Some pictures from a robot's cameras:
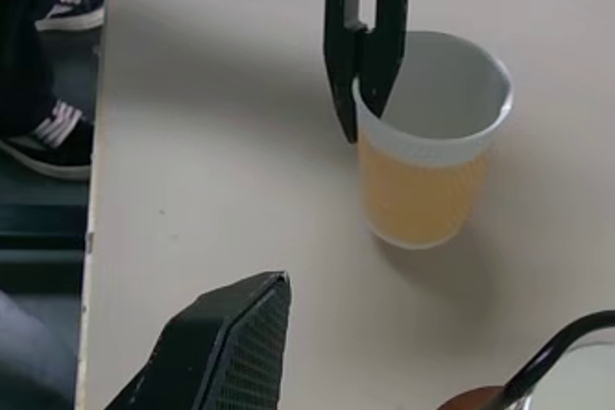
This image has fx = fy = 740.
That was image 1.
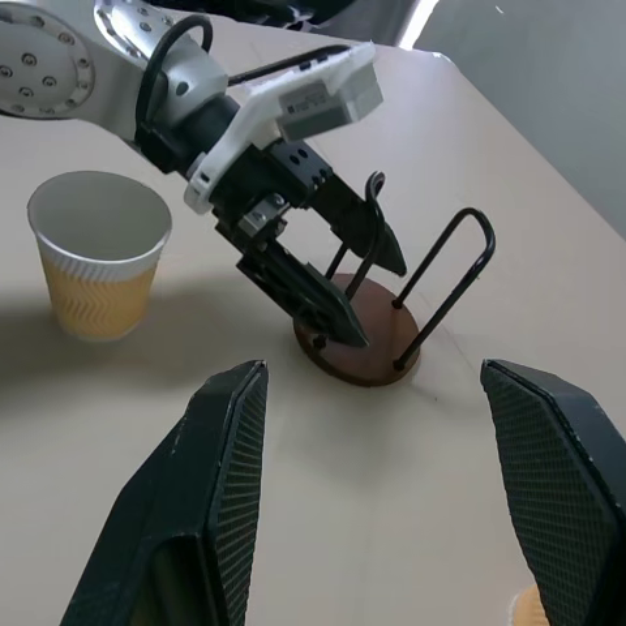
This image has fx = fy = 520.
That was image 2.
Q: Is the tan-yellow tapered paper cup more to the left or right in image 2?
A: left
